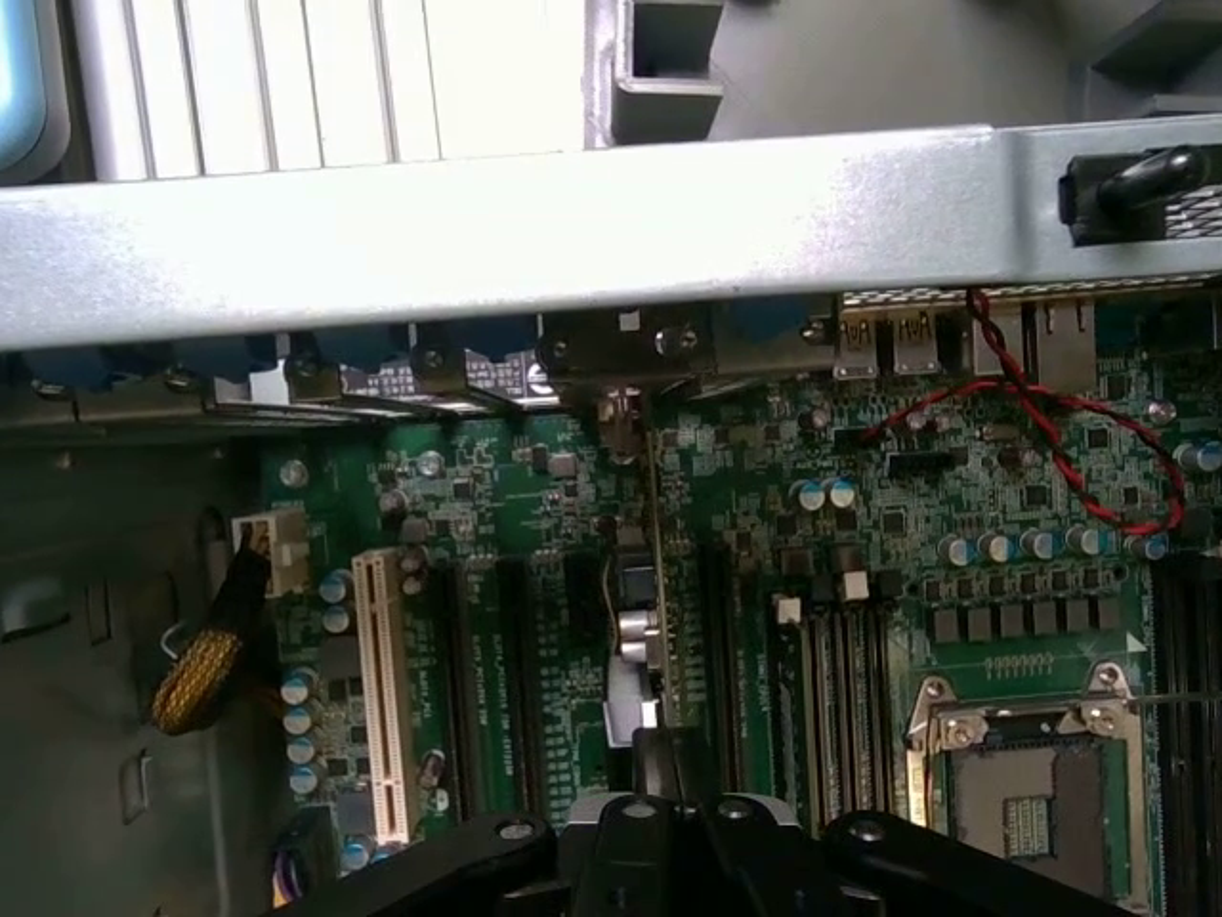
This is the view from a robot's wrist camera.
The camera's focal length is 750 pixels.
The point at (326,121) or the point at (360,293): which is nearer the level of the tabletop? point at (326,121)
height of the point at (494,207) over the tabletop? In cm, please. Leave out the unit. 15.1
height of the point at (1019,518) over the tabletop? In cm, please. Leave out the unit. 0.0
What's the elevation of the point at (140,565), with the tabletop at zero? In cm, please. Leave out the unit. 4.7
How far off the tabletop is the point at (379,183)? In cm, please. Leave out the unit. 15.1
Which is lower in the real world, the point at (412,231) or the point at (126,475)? point at (126,475)
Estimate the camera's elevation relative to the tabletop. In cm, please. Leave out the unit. 22.9
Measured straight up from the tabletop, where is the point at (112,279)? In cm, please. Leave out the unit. 15.0
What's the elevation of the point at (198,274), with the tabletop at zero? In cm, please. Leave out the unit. 15.0
